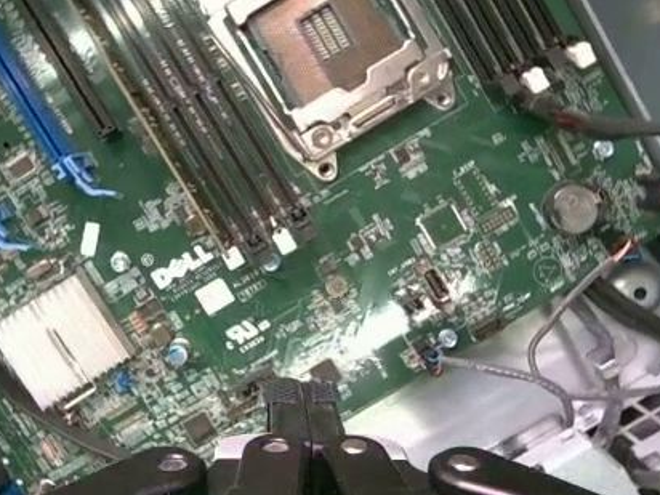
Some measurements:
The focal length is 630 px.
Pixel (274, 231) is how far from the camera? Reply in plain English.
I'd say 252mm.
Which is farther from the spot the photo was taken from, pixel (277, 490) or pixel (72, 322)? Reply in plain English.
I think pixel (72, 322).
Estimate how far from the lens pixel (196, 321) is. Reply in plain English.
Depth: 265mm.
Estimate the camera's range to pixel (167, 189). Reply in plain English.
Around 256mm.
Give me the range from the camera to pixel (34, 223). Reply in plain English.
Depth: 252mm.
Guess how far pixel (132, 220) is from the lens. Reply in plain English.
257mm, roughly.
